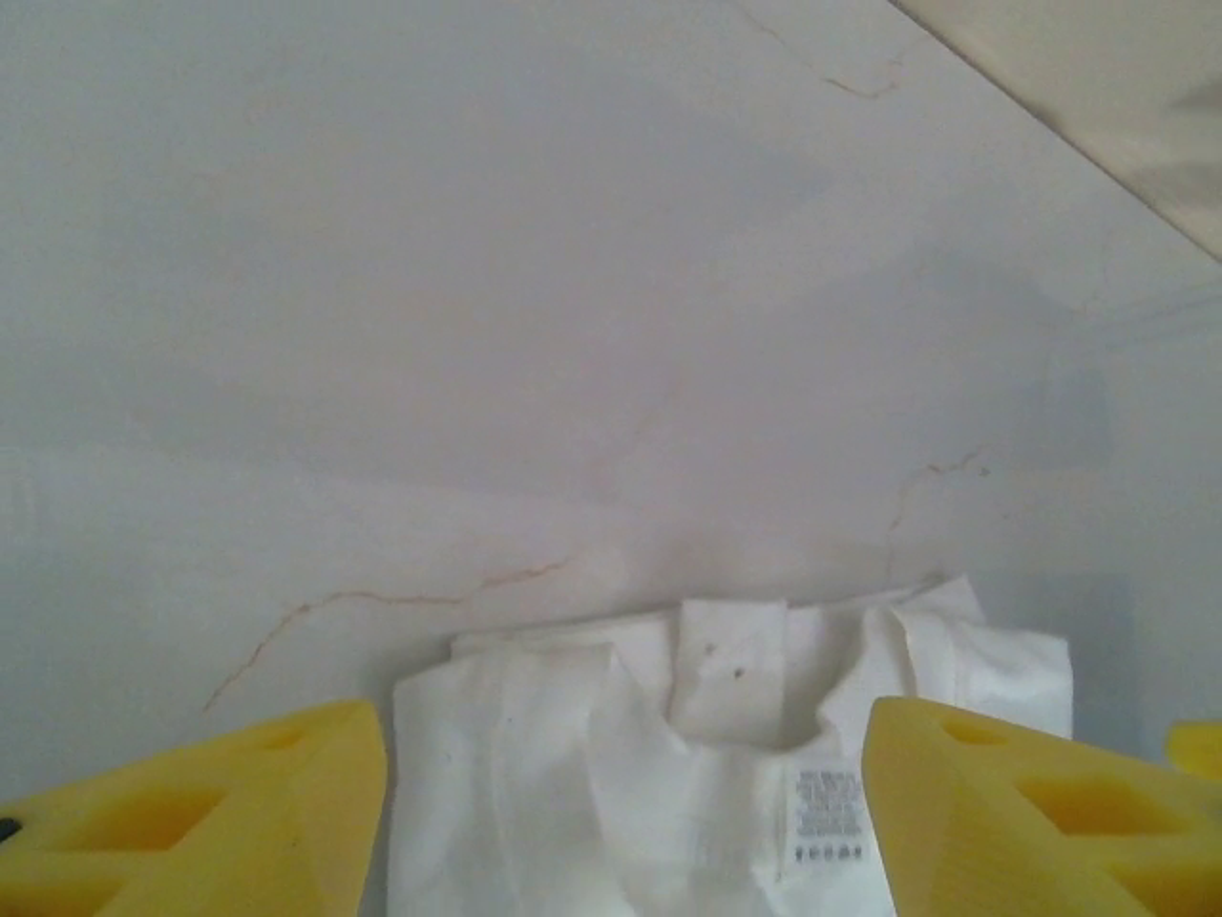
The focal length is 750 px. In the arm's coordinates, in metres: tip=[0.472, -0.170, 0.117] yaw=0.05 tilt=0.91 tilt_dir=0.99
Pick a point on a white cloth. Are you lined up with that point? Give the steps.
White cloth: at (554, 797)
Going straight down, the gripper lands at: (369, 697)
Offset right in the picture ≈ 0.035 m
Offset up in the picture ≈ -0.022 m
Picture right, in the arm's axes = (cos(yaw), sin(yaw)) = (cos(0.05), sin(0.05)) = (0.999, 0.050)
Picture up, in the arm's axes = (-sin(yaw), cos(yaw)) = (-0.050, 0.999)
Move = offset right × picture right + offset up × picture up = 0.035 × (0.999, 0.050) + (-0.022) × (-0.050, 0.999) = (0.036, -0.020) m
Goal = tip + move = (0.472, -0.170) + (0.036, -0.020) = (0.508, -0.190) m
Length of the move = √(0.036² + (-0.020)²) = 0.041 m
Lined up (within 0.02 m)? 0.041 ≥ 0.02, so no
